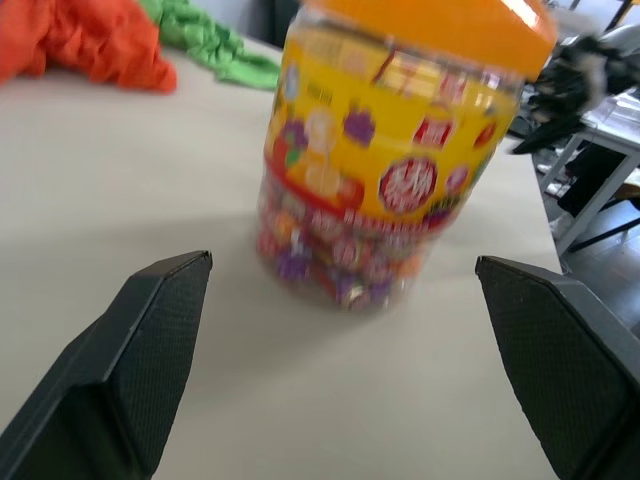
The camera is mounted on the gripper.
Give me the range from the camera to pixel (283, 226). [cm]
Estimated at 23.5 cm.
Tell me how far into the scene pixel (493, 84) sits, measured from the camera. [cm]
Around 16.8 cm.
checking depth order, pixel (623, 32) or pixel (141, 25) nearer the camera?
The nearer one is pixel (623, 32).
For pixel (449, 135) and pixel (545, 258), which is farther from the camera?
Pixel (545, 258), by depth.
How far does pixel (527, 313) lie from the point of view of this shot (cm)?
7.9 cm or so.
